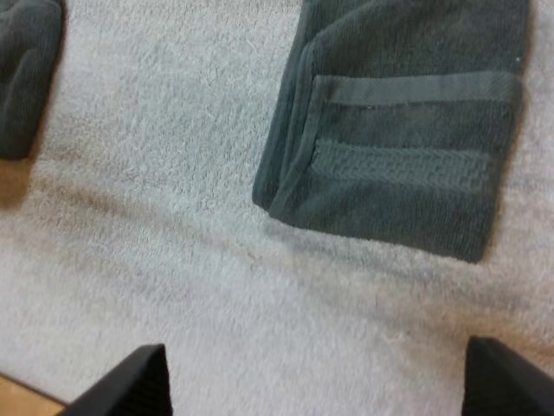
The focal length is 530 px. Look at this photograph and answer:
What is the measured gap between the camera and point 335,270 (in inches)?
9.78

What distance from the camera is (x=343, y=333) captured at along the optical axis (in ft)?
0.800

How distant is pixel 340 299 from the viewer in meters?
0.246

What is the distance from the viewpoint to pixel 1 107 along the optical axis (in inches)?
12.82
